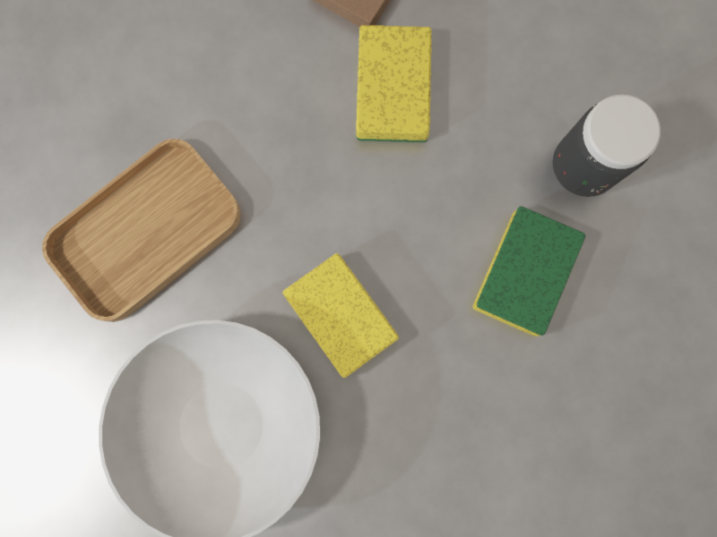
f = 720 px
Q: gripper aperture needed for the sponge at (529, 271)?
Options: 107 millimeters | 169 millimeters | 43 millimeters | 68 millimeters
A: 68 millimeters
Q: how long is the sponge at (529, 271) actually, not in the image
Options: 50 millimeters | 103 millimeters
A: 103 millimeters
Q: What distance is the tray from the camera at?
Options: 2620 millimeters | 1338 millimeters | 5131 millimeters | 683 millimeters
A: 683 millimeters
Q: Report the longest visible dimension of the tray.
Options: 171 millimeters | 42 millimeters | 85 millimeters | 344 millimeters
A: 171 millimeters
